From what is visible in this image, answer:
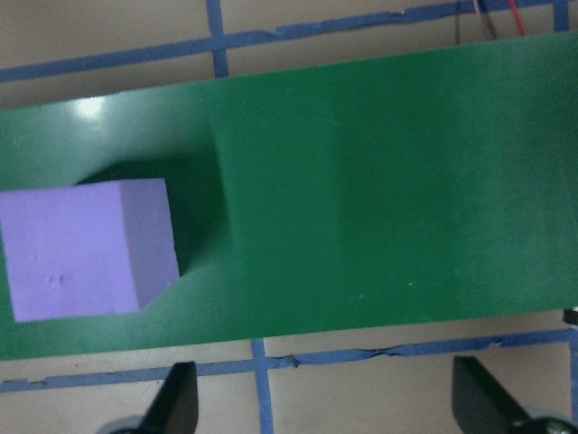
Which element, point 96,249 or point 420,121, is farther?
point 420,121

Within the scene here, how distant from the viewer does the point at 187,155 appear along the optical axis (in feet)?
0.782

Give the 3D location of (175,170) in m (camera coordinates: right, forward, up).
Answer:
(-0.067, 0.240, 0.026)

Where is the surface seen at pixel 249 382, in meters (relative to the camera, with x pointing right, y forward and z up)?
(-0.034, 0.330, -0.131)

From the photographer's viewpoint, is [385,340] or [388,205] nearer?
[388,205]

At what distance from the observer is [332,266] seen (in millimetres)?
241

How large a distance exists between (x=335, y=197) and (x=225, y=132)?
0.072 m

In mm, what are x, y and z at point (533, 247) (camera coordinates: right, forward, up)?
(136, 236, -17)

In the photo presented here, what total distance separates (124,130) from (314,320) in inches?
6.09

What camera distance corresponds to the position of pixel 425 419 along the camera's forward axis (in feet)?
1.070

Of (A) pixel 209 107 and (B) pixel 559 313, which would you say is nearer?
(A) pixel 209 107

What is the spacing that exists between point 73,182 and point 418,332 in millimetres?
259

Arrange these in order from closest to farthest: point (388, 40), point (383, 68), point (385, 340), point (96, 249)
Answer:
point (96, 249) < point (383, 68) < point (388, 40) < point (385, 340)

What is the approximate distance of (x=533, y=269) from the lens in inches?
9.31

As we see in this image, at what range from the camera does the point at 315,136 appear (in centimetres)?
23.4

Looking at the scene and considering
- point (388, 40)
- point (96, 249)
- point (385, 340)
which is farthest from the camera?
point (385, 340)

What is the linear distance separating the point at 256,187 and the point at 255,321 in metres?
0.079

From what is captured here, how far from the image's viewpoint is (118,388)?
0.336 meters

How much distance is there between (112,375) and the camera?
0.334m

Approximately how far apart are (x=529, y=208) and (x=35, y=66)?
346mm

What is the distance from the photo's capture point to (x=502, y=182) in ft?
0.764

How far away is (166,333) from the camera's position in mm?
249

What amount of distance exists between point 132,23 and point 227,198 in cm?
15.9
